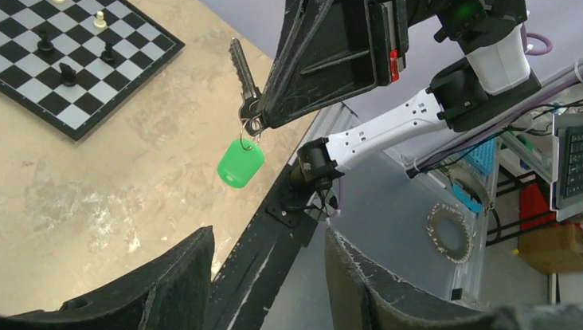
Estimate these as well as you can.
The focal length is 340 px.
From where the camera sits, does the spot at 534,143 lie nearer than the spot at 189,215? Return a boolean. false
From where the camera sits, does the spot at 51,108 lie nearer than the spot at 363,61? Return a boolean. false
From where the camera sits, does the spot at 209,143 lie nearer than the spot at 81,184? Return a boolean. false
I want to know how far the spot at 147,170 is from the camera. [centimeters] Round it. The camera is 61 cm from the spot at 147,170.
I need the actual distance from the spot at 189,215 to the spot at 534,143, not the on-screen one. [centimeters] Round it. roughly 118 cm
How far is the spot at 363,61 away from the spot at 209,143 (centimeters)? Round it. Just about 52 cm.
